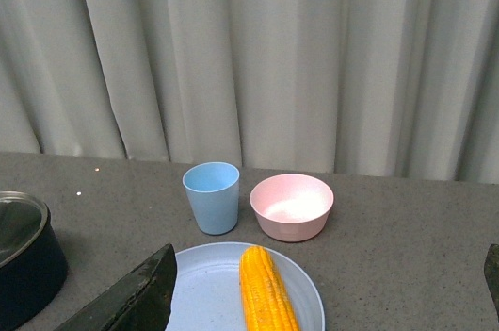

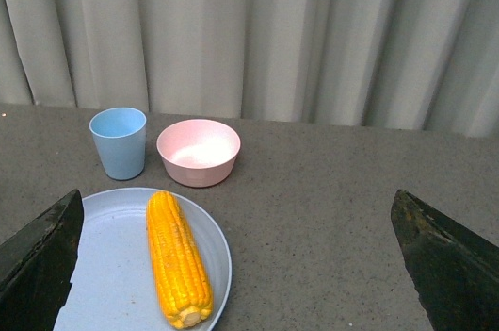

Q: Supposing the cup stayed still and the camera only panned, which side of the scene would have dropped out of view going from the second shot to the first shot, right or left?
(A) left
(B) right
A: B
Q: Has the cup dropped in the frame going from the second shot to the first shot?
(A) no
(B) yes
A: B
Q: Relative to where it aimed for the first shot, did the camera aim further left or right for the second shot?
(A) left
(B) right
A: B
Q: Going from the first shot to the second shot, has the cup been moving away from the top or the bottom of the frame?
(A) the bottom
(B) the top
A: A
